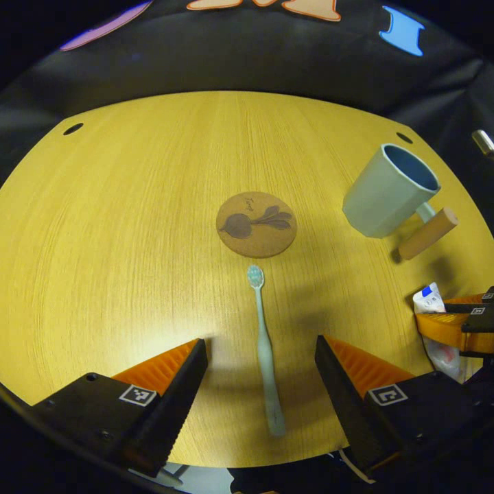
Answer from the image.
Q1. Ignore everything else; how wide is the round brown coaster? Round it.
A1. approx. 8 cm

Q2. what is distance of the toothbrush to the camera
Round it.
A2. approx. 19 cm

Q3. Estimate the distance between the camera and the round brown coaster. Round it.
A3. approx. 22 cm

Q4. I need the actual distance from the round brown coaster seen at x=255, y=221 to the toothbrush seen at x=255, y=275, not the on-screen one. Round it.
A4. approx. 6 cm

